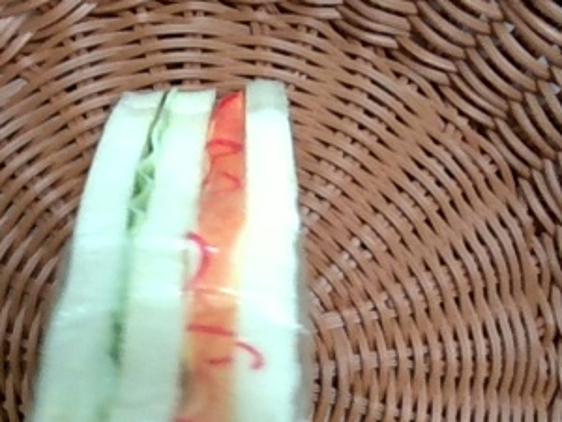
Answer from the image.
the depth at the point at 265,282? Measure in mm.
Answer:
Roughly 155 mm.
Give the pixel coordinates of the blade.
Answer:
I can't find the blade in this picture.
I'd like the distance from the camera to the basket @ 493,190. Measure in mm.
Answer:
I'd estimate 230 mm.
